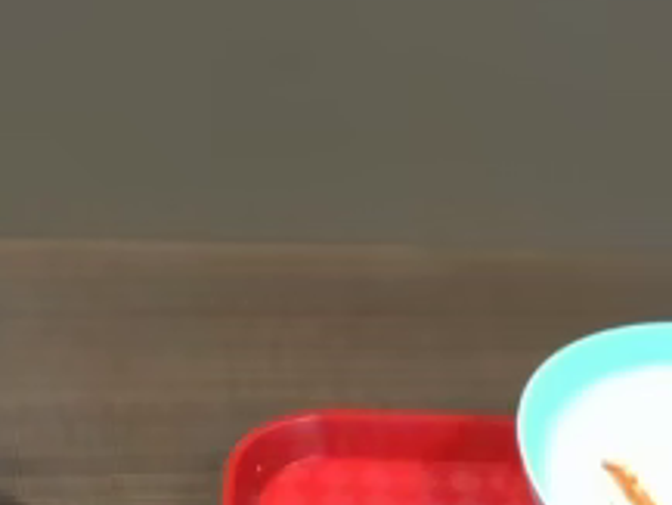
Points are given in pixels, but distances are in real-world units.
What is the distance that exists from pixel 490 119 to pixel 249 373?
0.229 metres

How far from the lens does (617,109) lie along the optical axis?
0.619m

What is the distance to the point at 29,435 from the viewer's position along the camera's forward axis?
0.415m

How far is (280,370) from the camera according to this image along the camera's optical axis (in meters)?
0.486

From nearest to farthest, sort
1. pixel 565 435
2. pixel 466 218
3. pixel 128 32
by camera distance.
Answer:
pixel 565 435 → pixel 128 32 → pixel 466 218

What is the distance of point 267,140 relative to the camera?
60.6 cm

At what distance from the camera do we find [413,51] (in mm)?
591

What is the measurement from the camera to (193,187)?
2.014 ft

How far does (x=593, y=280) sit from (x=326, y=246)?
0.158 meters

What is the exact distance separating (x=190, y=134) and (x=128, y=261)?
0.273ft

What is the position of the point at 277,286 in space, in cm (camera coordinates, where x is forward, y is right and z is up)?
(57.3, -3.4, -2.0)

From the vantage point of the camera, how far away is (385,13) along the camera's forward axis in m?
0.581

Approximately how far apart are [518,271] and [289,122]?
0.528 feet

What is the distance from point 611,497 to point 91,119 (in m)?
0.363

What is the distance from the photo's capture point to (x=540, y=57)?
60.0cm

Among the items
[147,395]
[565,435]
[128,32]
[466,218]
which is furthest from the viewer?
[466,218]

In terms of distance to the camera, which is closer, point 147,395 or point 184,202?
point 147,395

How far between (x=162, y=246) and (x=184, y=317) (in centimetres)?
9.8

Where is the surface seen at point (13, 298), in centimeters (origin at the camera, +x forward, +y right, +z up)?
(53.4, -17.6, -2.5)

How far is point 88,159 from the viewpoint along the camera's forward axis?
0.600 m

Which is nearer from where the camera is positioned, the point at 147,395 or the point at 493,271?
the point at 147,395

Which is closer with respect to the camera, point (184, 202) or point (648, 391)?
point (648, 391)

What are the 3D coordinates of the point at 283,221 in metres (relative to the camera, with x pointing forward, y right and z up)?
(0.628, -0.034, 0.018)
